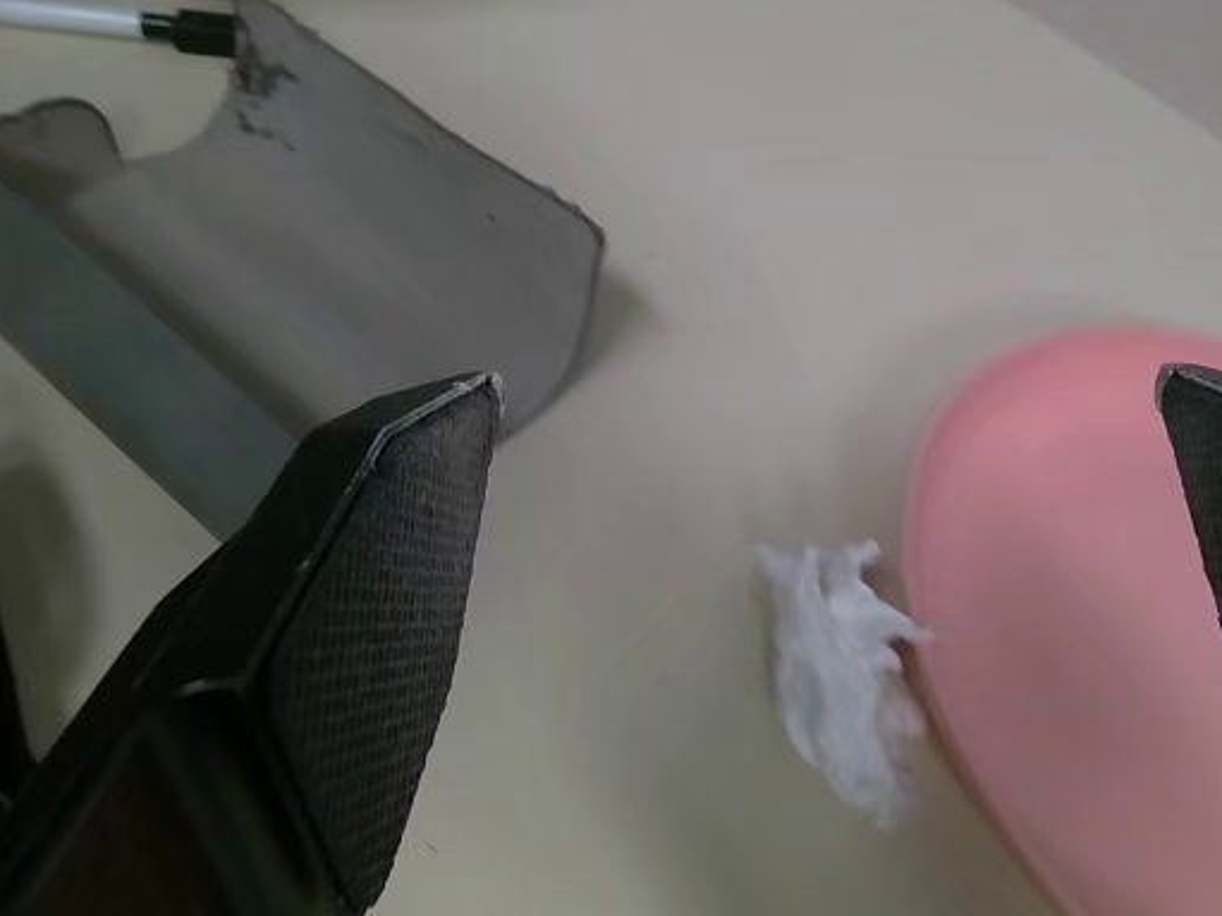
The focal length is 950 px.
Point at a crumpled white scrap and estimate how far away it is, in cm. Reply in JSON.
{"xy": [845, 673], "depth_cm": 20.6}
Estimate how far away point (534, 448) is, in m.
0.244
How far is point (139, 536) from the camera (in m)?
0.202
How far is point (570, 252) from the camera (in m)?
0.251
